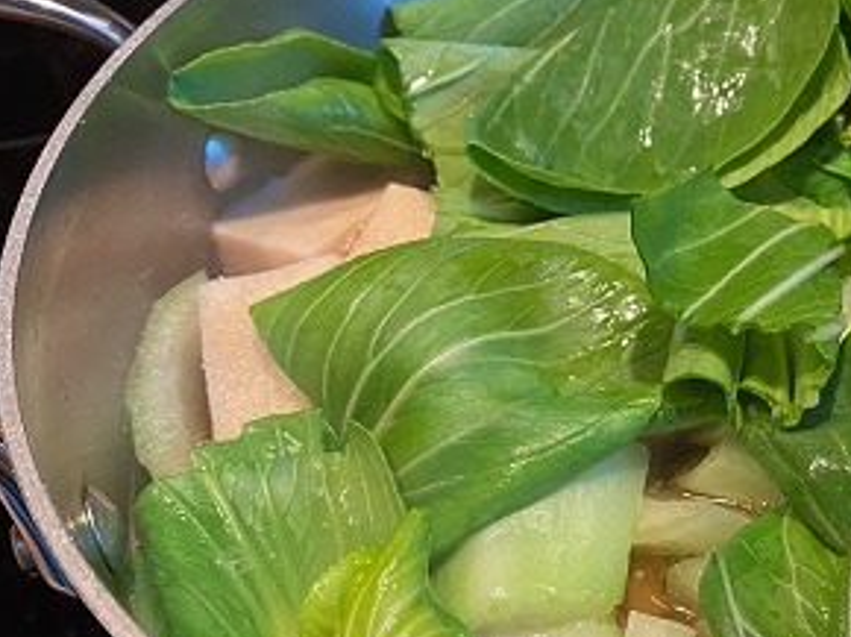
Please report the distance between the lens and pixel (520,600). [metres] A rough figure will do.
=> Approximately 0.37 m.
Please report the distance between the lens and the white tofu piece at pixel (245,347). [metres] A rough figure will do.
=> Approximately 0.41 m.
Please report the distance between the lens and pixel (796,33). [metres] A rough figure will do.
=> Approximately 0.43 m.
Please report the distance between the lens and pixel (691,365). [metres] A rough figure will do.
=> Approximately 0.37 m.
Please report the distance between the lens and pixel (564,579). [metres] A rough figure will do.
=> Approximately 0.37 m.
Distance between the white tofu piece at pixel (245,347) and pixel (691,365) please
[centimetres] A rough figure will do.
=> It's about 8 cm.
